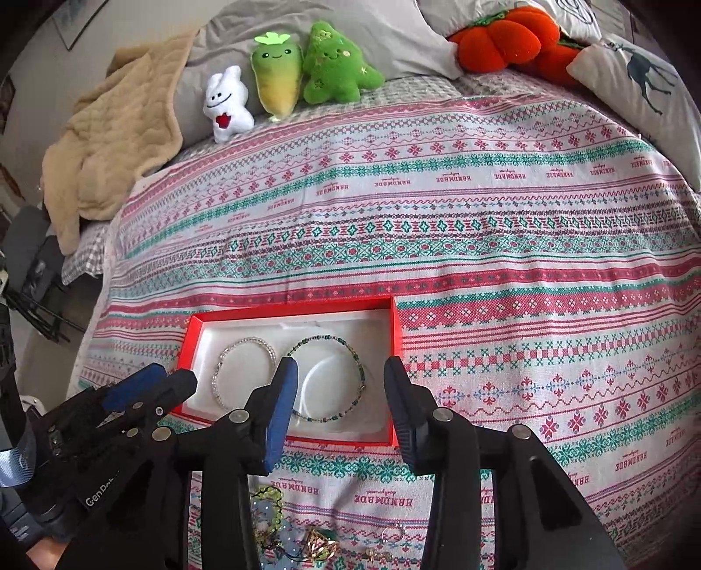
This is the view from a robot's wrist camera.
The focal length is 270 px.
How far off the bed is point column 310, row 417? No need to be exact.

3 centimetres.

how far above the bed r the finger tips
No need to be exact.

7 centimetres.

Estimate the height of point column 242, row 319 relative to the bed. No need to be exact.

3 centimetres.

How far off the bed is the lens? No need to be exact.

20 centimetres.

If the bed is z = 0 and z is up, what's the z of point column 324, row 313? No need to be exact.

3 centimetres.

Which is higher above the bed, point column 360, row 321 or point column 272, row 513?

Point column 360, row 321.

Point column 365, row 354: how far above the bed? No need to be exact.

3 centimetres.

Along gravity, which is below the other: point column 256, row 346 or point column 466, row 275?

Point column 466, row 275.

